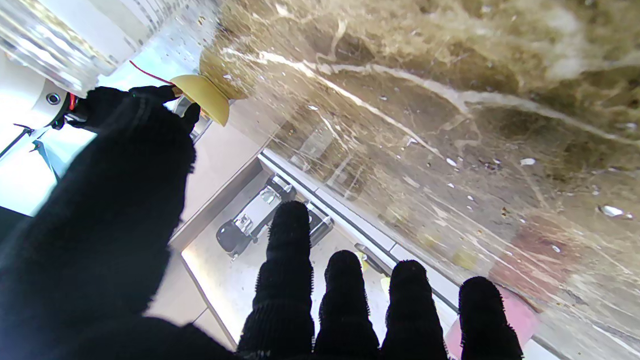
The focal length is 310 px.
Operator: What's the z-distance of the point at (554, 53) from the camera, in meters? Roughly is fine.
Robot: roughly 0.07 meters
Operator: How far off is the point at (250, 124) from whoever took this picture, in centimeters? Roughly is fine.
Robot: roughly 50 centimeters
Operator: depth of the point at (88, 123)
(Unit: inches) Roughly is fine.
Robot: roughly 16 inches
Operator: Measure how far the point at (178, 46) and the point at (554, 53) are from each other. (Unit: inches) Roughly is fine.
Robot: roughly 16 inches
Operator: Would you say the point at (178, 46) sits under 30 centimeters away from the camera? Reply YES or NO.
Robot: NO
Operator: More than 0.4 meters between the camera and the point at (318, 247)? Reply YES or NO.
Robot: YES
